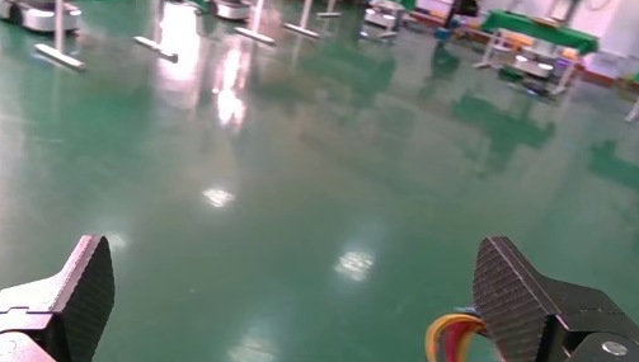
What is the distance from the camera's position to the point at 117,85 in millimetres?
3502

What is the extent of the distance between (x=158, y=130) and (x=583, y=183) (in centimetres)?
286.1

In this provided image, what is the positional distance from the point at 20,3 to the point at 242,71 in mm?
1684

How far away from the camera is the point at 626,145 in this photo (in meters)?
4.970

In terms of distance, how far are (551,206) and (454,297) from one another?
148.0 centimetres

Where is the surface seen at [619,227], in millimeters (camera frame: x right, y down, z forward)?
(1769, 288, 3495)

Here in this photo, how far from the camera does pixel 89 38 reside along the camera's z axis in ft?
13.846

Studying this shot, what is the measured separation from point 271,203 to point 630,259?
1.993 metres

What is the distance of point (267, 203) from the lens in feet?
8.590

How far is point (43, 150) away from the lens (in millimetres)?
2542

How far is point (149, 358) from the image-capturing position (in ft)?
5.271

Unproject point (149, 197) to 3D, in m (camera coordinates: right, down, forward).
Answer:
(-0.763, 0.073, 2.407)

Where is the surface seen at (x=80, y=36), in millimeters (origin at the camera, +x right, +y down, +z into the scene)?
(-1869, -1133, 4211)

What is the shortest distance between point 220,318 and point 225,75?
8.659ft

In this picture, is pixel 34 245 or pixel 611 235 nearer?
pixel 34 245

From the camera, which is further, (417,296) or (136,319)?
(417,296)

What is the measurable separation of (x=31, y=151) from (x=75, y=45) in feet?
5.955

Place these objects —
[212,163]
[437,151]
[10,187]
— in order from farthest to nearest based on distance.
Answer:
[437,151] → [212,163] → [10,187]

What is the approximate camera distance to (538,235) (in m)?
3.134

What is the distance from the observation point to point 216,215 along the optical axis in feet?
7.939

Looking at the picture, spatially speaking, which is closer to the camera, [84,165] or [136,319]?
[136,319]

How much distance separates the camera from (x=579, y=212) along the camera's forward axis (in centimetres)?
354.7

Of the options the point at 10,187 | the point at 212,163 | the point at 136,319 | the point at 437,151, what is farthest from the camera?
the point at 437,151
